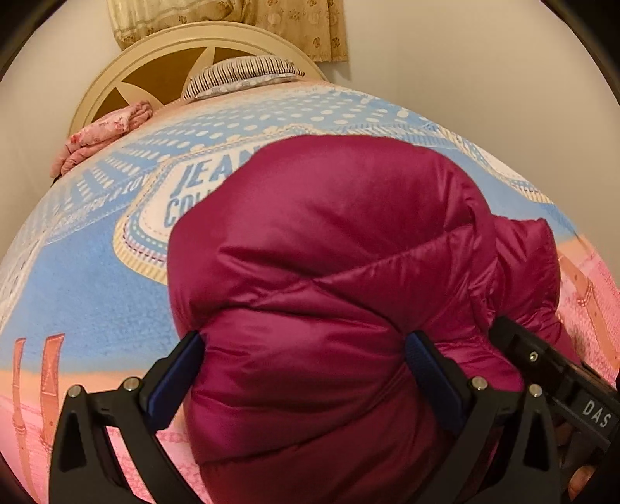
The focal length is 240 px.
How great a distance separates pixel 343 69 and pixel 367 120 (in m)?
1.34

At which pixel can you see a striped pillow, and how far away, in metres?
(240, 74), 0.899 metres

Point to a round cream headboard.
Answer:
(116, 85)

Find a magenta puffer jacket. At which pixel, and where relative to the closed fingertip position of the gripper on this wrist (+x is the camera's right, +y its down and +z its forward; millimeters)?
(329, 240), offset (11, -44, -36)

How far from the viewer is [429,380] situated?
7.7 cm

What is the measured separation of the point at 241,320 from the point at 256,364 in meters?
0.02

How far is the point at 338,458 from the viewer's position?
0.08 meters

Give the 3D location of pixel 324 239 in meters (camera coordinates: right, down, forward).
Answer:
(0.009, -0.010, 0.094)

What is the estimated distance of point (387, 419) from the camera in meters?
0.09

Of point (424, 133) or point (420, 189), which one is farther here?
point (424, 133)

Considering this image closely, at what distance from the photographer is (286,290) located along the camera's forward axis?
93 mm

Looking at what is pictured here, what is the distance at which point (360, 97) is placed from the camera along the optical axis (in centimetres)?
60.8

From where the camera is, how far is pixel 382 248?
9.9 centimetres

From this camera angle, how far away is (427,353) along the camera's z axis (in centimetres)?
8.3

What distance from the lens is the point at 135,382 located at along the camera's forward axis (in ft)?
0.20

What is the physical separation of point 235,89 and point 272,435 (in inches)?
50.86

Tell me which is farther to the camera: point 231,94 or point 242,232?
point 231,94

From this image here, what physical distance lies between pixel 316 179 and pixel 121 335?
0.20 m

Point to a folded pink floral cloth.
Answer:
(105, 136)

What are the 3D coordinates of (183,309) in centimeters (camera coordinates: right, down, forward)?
(-5.6, 2.2, 10.1)

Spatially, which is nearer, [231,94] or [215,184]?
[215,184]
